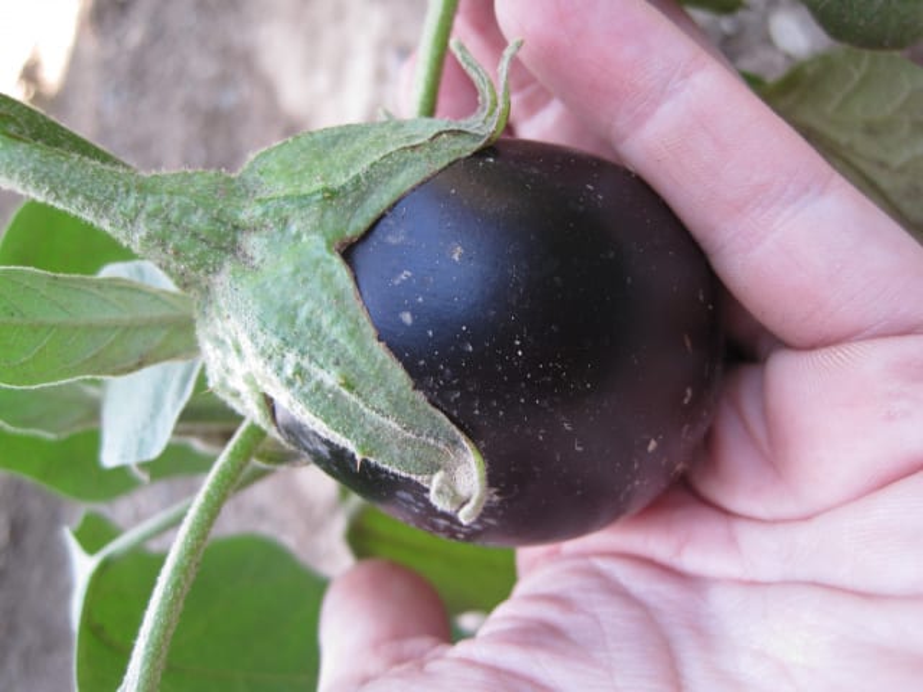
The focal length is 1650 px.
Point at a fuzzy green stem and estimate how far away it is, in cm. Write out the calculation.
Pixel: (163, 521)
Opposite edges: (94, 558), (268, 469)
Size in the image = sqrt((268 - 94)**2 + (558 - 469)**2) = 195 px
Real size ~ 3.6 cm
Distance from the camera = focal length * real size / size in the image = 1650 * 3.6 / 195 = 30.5 cm
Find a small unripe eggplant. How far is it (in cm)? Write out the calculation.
Pixel: (538, 339)
Opposite edges: (512, 140), (560, 538)
Size in the image = sqrt((560 - 512)**2 + (538 - 140)**2) = 401 px
Real size ~ 5.8 cm
Distance from the camera = focal length * real size / size in the image = 1650 * 5.8 / 401 = 23.9 cm
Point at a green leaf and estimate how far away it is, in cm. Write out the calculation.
Pixel: (143, 392)
Opposite edges: (137, 463), (152, 264)
Size in the image = sqrt((152 - 137)**2 + (463 - 264)**2) = 200 px
Real size ~ 3.4 cm
Distance from the camera = focal length * real size / size in the image = 1650 * 3.4 / 200 = 28.1 cm
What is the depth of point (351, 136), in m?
0.24
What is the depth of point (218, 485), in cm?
26.0
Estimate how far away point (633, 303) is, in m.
0.24
